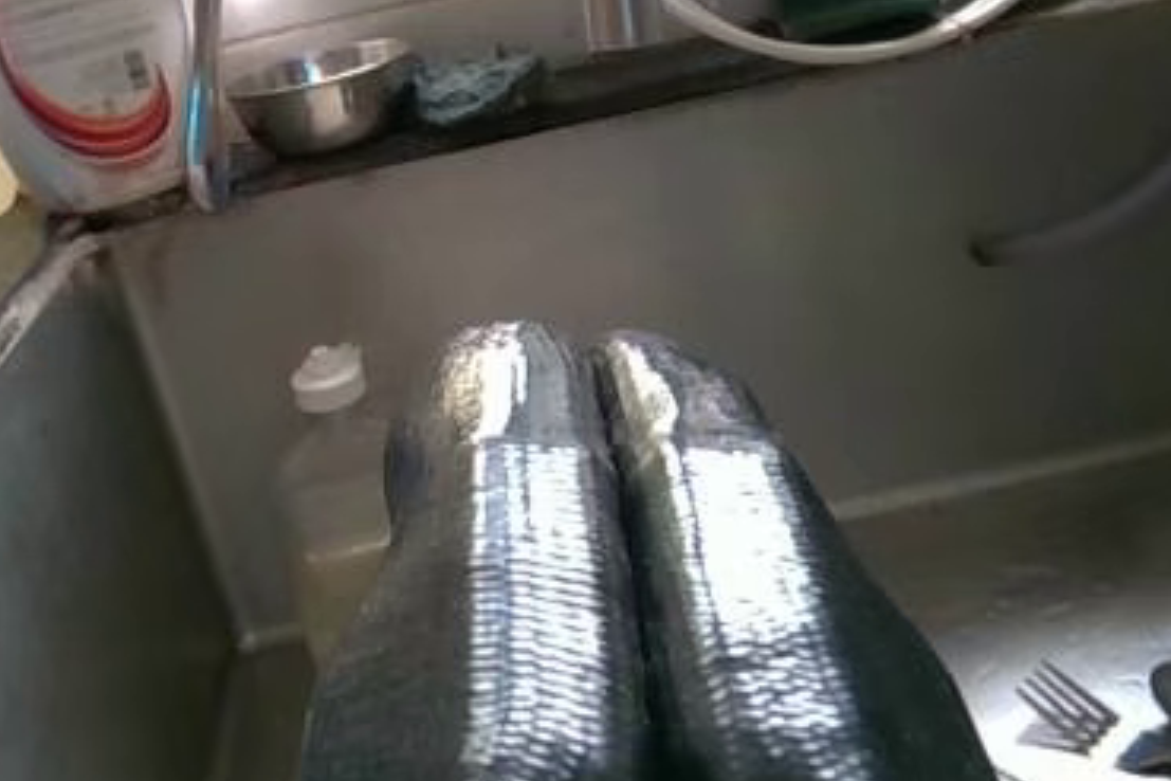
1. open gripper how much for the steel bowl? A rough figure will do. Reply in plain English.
My estimate is 7 cm.
